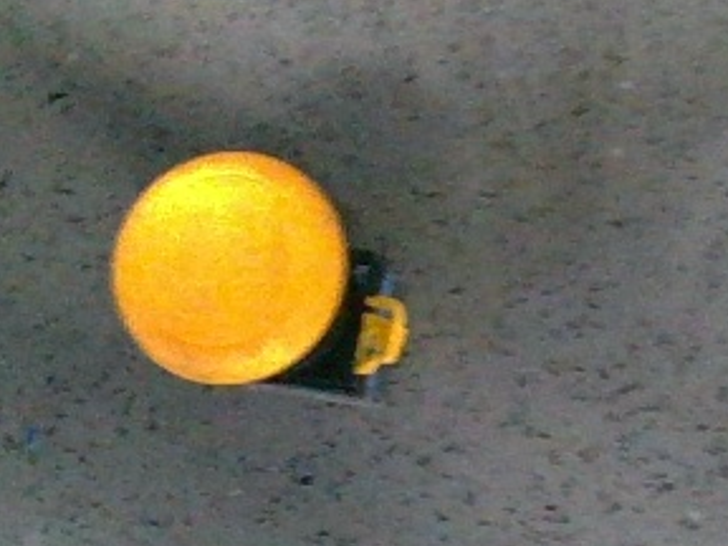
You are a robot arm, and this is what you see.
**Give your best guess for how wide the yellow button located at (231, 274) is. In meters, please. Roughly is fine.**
roughly 0.04 meters

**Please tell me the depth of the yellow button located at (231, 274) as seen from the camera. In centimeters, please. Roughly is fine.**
roughly 15 centimeters

